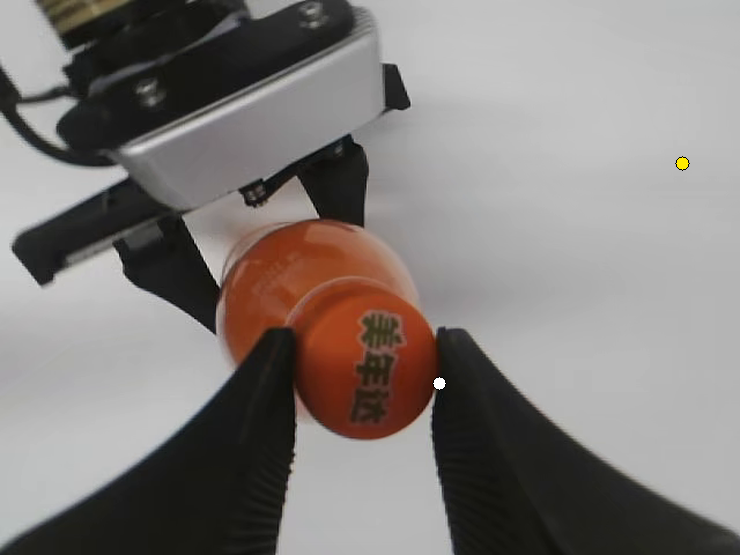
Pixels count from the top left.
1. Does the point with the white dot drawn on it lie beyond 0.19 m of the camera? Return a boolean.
false
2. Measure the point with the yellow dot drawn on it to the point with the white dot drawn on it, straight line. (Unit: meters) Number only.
0.373
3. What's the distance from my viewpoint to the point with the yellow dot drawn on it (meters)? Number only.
0.405
